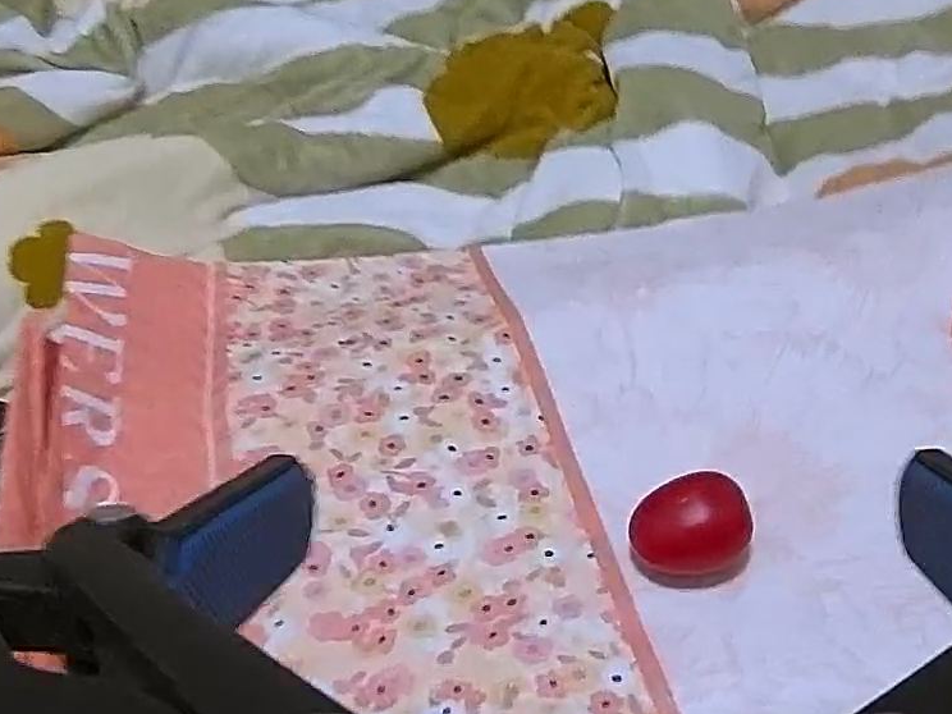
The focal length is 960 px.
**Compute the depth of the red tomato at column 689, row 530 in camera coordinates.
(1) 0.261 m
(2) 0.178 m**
1

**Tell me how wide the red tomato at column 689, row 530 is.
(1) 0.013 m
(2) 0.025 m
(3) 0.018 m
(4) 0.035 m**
4

